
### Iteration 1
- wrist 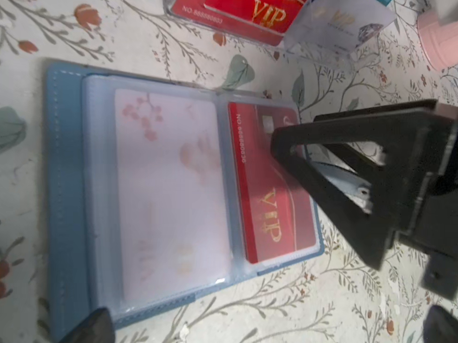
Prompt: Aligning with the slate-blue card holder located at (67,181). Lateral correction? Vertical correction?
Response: left by 3.2 inches, up by 0.7 inches

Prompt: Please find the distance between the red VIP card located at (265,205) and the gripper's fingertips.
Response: about 3.6 inches


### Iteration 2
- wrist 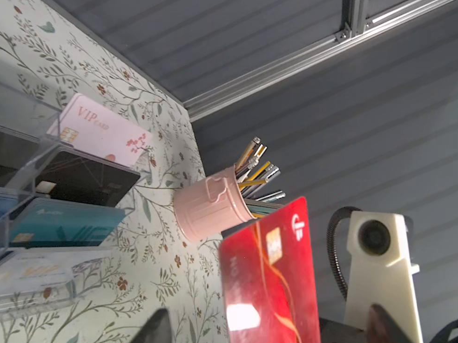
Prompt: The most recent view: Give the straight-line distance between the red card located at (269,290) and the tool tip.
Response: about 0.7 inches

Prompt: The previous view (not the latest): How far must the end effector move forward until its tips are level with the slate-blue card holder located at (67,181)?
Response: about 2.0 inches

